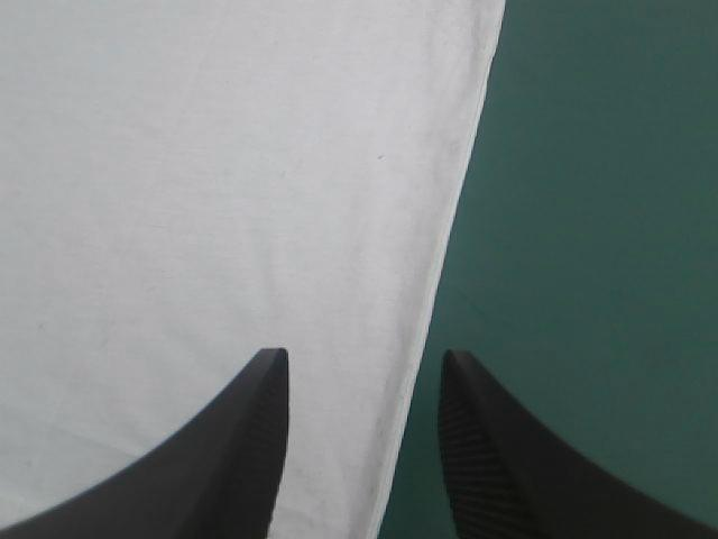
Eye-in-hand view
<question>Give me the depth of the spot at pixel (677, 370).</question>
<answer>27.1 cm.</answer>
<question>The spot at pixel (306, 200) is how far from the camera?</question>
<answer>29.8 cm.</answer>
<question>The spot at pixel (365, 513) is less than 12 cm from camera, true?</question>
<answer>No.</answer>
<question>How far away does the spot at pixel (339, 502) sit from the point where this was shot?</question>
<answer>25.9 cm.</answer>
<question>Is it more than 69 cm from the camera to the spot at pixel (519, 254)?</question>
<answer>No.</answer>
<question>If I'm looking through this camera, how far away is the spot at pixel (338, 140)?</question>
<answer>30.6 cm.</answer>
